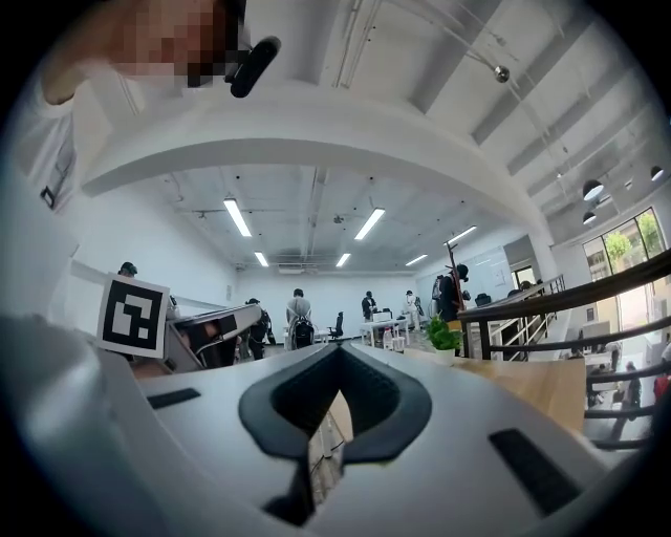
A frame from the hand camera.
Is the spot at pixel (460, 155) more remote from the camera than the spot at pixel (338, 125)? Yes
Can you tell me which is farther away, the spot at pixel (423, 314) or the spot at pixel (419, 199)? The spot at pixel (423, 314)
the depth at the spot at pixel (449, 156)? 1.36 m
